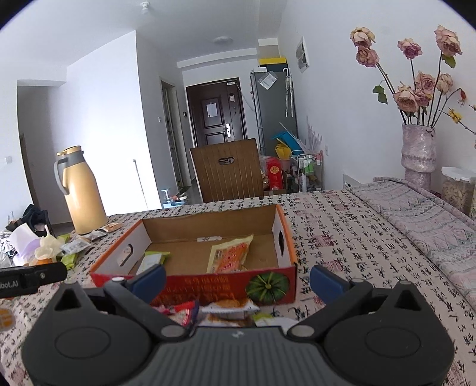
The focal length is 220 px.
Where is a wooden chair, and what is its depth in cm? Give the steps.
Position in the image: (228, 169)
Edges: (196, 177), (260, 167)
Span in the image = sqrt((260 - 196)**2 + (177 - 167)**2) = 65 px
Actual span ~ 37.4 cm
Distance = focal length * actual span / span in the image = 220 * 37.4 / 65 = 126.6 cm
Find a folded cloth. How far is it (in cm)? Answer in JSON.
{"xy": [422, 214], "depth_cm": 42.9}
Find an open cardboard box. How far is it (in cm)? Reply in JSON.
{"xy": [226, 285], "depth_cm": 27.6}
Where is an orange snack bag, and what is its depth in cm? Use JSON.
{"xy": [231, 257], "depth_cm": 38.9}
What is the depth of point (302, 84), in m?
2.156
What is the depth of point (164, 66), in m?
3.095
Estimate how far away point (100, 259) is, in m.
0.327
